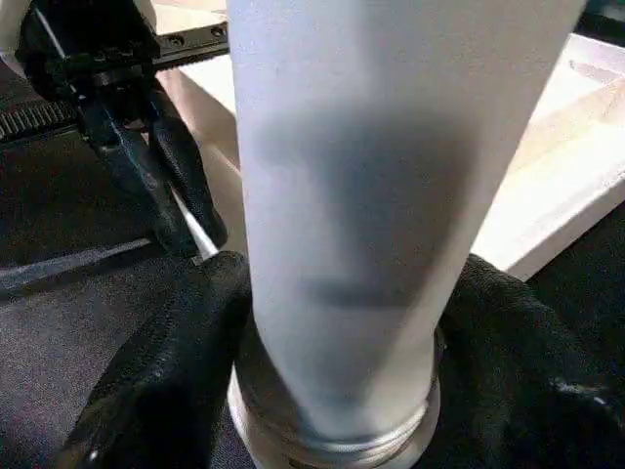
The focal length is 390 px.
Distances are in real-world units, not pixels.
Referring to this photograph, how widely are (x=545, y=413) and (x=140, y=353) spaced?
0.067 m

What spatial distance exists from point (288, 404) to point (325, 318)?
29mm

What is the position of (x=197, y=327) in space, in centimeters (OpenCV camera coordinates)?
(-2.2, 1.7, 7.3)

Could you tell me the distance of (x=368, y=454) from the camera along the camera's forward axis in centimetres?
8.5

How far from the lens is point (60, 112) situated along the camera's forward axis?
0.683 feet

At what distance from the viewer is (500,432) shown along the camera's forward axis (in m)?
0.070

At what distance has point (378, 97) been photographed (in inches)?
1.75

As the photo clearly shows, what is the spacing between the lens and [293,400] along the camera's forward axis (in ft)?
0.265

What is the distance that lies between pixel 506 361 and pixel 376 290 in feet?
0.103

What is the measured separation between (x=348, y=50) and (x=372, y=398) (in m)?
0.065

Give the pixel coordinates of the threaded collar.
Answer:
(342, 455)

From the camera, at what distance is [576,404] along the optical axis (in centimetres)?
5.7

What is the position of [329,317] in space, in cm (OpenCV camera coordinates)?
(0.3, 1.3, 6.4)

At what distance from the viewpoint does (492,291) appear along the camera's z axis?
8.0cm

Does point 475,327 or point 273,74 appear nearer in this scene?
point 273,74

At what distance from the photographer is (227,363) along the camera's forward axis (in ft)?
0.266

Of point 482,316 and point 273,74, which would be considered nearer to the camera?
point 273,74

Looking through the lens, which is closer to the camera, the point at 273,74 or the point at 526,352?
the point at 273,74
